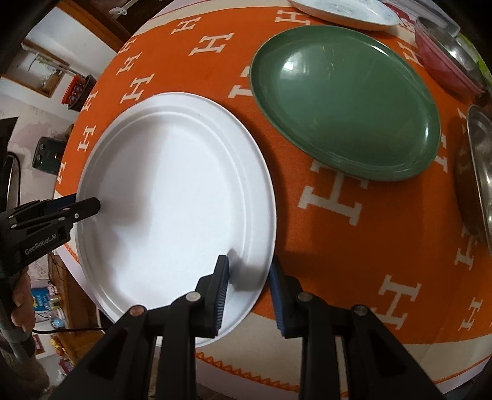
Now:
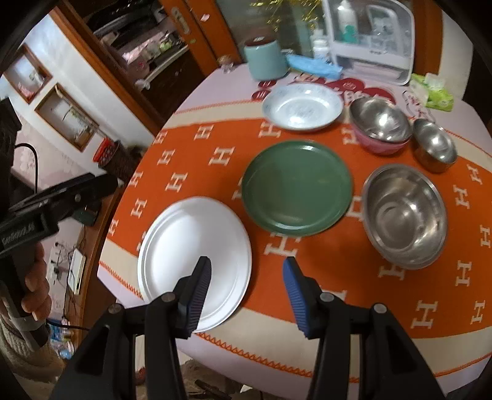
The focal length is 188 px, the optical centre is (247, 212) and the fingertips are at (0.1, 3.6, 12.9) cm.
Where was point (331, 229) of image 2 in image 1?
[416, 177]
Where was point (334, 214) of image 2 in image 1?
[422, 154]
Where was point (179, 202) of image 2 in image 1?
[134, 108]
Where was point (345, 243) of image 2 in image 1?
[431, 204]
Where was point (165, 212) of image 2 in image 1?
[110, 128]
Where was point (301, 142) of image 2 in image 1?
[350, 31]
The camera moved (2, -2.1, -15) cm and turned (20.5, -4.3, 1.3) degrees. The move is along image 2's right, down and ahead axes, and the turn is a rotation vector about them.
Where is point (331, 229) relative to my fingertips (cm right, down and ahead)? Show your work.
Same point in image 1: (416, 177)
Lens distortion: too large to triangulate
Depth by eye ≈ 24.8 cm
Right of the camera ≈ 11.8 cm
Down from the camera ≈ 2.4 cm
Offset = (right, down, depth) - fingertips = (11.8, 2.4, 24.8) - (0.1, 3.6, 12.9) = (11.7, -1.2, 11.9) cm
Between the fingers? no
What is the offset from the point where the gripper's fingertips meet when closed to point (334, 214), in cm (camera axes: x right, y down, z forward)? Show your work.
Same point in image 1: (422, 154)
Lens distortion: too large to triangulate
Depth by eye ≈ 25.0 cm
Right of the camera ≈ 12.4 cm
Down from the camera ≈ 0.2 cm
Offset = (right, down, depth) - fingertips = (12.4, 0.2, 25.0) - (0.1, 3.6, 12.9) = (12.3, -3.4, 12.1) cm
Between the fingers? no
